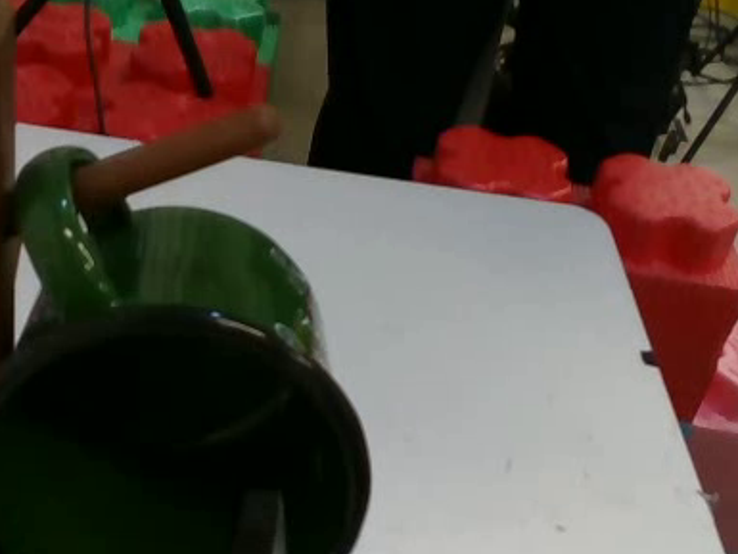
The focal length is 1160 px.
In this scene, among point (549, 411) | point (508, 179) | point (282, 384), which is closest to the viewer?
point (282, 384)

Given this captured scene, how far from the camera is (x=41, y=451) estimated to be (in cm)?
28.8

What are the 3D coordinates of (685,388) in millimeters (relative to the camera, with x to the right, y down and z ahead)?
(291, 103, 1083)

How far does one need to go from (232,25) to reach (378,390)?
68.1 cm

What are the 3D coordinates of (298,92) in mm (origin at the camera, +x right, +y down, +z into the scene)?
(-89, -231, 1457)

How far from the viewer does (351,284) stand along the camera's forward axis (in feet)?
2.474

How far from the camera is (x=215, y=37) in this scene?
1179 mm

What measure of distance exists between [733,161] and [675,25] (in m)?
1.352

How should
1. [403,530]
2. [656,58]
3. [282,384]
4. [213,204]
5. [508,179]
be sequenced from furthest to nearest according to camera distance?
1. [656,58]
2. [508,179]
3. [213,204]
4. [403,530]
5. [282,384]

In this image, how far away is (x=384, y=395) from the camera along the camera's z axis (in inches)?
26.01

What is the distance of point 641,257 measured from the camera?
1023mm

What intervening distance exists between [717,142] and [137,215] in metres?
2.404

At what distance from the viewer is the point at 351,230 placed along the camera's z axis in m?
0.811

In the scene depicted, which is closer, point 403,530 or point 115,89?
point 403,530

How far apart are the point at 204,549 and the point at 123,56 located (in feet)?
3.054

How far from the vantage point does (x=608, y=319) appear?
76.9 cm

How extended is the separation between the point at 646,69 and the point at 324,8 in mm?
401

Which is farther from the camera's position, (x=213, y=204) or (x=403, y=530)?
(x=213, y=204)

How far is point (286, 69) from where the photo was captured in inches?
56.88

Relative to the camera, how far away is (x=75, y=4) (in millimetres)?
1183

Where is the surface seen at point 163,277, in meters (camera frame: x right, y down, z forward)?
(-0.044, 0.000, 0.247)
